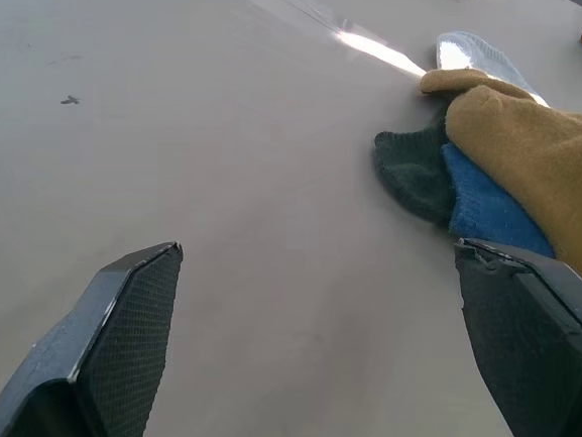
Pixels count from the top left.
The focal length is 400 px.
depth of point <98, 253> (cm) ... 16.7
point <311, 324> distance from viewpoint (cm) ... 16.8
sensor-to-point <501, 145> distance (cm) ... 23.5
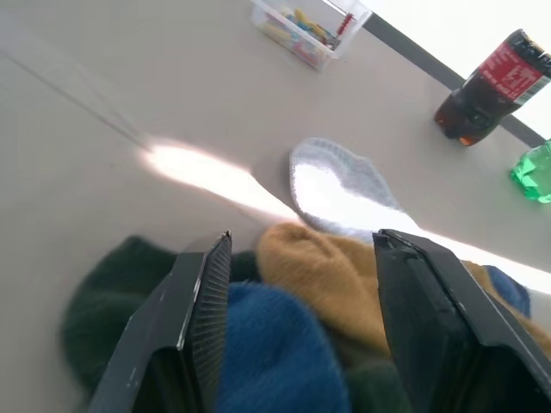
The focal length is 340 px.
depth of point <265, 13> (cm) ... 36.0
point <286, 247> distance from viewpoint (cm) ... 17.4
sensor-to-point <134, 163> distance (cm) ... 20.1
